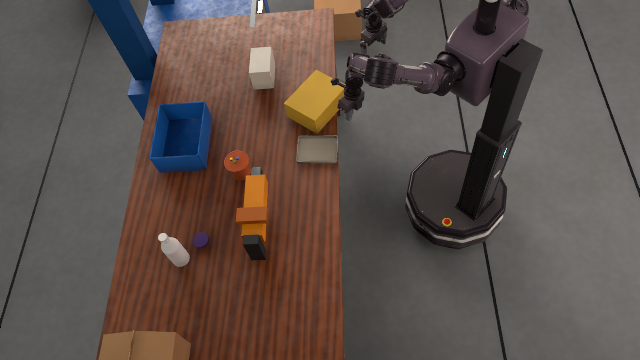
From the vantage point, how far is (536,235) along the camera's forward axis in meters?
2.89

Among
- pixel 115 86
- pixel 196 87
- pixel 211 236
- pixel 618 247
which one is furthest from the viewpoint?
pixel 115 86

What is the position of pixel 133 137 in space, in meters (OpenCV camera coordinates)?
(-1.245, -0.284, 3.507)

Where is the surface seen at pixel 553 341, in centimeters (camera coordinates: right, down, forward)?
(115.6, 79.9, 259.9)

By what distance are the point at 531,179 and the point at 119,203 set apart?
2.49m

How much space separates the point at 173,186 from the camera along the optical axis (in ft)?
7.62

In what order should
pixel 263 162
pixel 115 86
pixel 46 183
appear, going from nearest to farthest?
pixel 263 162, pixel 46 183, pixel 115 86

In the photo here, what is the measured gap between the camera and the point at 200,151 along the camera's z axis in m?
2.28

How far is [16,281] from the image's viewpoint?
120.10 inches

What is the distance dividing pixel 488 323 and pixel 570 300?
441mm

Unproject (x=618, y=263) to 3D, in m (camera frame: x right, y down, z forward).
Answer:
(1.571, 0.440, 2.765)

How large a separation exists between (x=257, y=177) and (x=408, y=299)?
45.78 inches

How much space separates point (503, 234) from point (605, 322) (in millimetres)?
646

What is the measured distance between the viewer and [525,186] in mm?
3044

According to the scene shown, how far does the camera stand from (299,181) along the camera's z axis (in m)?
2.27

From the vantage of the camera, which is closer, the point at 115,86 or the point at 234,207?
the point at 234,207

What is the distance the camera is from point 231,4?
3.16m

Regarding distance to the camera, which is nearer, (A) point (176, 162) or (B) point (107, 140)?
(A) point (176, 162)

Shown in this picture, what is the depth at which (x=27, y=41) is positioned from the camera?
4.09 m

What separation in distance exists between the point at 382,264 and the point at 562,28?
7.043ft

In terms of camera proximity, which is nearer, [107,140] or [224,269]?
[224,269]

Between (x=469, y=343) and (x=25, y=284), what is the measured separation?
98.17 inches

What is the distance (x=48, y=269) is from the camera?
3070 millimetres
